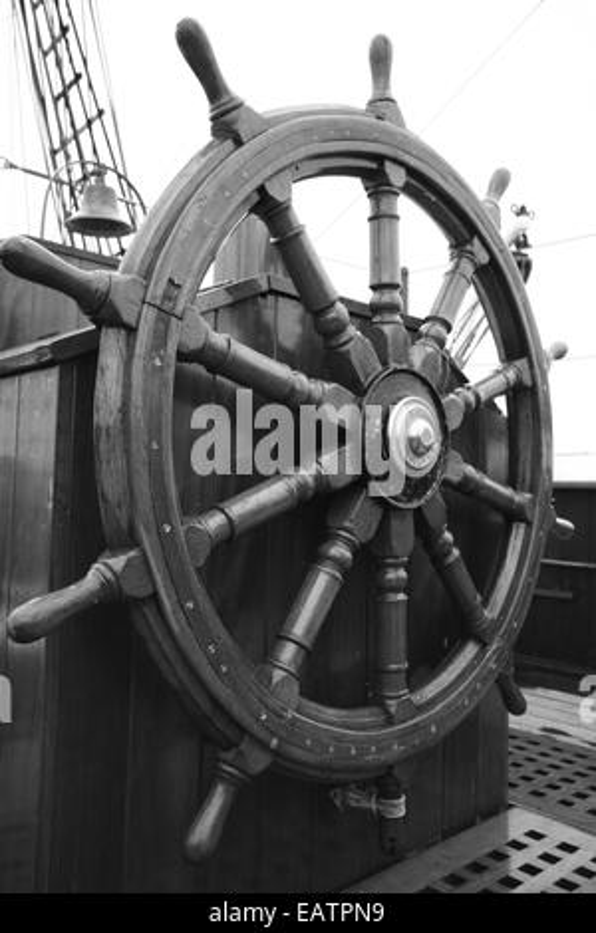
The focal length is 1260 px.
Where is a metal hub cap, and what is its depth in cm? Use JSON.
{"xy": [414, 437], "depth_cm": 230.8}
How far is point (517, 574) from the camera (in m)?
2.617
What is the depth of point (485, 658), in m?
2.523
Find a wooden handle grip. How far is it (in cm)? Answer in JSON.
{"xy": [60, 608], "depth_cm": 186.4}
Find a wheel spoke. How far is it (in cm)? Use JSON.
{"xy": [392, 608], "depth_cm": 233.8}
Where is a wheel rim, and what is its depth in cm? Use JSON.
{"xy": [151, 451], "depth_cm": 197.4}
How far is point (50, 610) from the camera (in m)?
1.855
